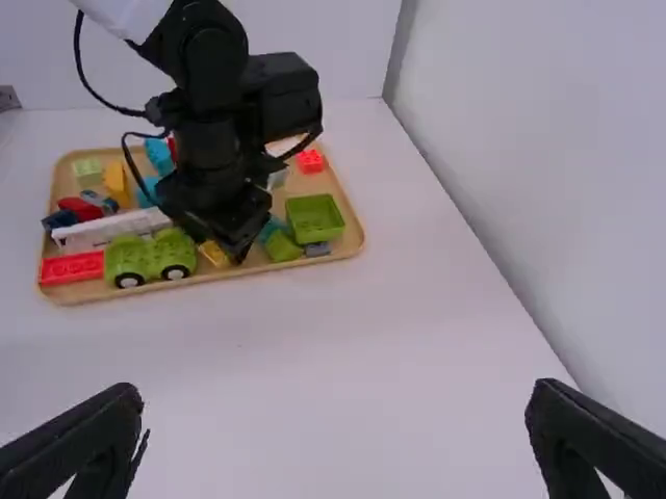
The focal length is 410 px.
Operator: Does the width of the green block at (315, 218) exceed 0.16 meters?
a: No
b: Yes
Robot: a
Operator: Say which is more distant from the camera: the yellow block at (117, 186) or the wooden tray at (75, 293).
a: the yellow block
b: the wooden tray
Robot: a
